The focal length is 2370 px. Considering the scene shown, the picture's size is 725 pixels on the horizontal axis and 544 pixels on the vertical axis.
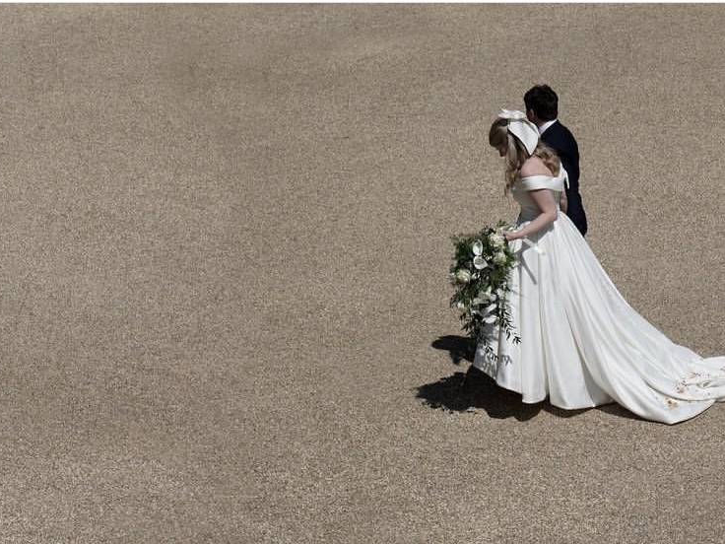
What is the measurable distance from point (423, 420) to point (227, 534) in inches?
113

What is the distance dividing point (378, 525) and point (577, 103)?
1282cm

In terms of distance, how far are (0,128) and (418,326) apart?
859 cm

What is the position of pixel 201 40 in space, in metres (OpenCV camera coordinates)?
(-2.10, -3.02, 31.00)

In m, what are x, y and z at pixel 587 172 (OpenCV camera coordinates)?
(2.42, -1.06, 25.53)

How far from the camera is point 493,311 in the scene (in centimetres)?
1750

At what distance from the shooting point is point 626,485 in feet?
53.1

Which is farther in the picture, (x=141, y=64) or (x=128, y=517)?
(x=141, y=64)

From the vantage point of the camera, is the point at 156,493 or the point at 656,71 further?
the point at 656,71

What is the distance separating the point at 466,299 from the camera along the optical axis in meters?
17.4

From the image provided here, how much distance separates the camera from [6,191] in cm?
2541

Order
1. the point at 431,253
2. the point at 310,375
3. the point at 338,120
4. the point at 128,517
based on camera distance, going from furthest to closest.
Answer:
the point at 338,120, the point at 431,253, the point at 310,375, the point at 128,517

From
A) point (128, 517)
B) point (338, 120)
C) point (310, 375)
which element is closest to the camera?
point (128, 517)

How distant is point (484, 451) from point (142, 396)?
3179mm

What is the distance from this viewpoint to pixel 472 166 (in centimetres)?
2608

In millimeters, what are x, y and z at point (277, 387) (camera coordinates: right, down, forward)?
(-681, 925, 18969)

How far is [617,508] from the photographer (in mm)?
15719

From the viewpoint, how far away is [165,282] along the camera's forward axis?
73.2 feet

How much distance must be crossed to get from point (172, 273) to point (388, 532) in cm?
758

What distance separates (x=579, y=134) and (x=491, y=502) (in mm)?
11321

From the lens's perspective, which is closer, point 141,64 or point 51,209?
point 51,209

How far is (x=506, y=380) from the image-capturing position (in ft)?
58.2

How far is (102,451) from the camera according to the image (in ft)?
57.0
